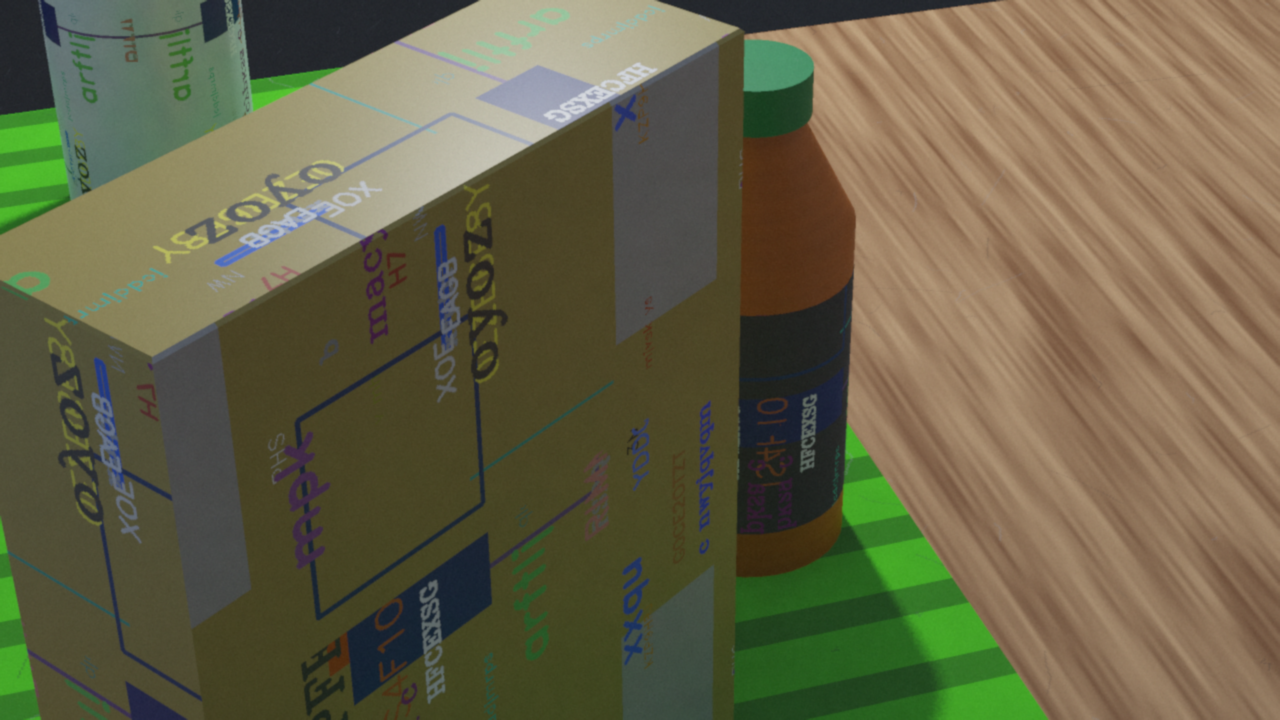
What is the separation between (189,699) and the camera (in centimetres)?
42.6

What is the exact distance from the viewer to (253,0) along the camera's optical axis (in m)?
2.781

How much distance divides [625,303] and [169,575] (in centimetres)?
12.2

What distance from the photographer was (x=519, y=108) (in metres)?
0.458

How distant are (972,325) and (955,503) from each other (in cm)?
9.8

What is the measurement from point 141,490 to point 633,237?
125mm

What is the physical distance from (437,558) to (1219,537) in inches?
11.24

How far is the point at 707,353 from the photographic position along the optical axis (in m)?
0.521

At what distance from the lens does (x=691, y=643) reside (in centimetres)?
56.1

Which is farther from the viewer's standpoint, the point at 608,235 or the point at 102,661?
the point at 608,235

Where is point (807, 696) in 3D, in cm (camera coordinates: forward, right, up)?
(60.8, 4.4, -8.7)

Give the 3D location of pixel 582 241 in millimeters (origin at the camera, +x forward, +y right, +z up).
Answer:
(468, -12, 24)

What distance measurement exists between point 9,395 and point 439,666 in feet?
0.359

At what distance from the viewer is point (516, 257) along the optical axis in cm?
45.2

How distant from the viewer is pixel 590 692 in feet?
1.743

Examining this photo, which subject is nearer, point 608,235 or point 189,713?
point 189,713

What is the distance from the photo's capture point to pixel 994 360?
2.436 feet

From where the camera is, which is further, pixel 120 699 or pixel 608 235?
pixel 608 235

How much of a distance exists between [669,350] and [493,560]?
0.205ft

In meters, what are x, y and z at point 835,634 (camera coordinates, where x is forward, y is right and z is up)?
(0.629, 0.053, -0.074)

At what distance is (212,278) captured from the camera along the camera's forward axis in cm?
40.5
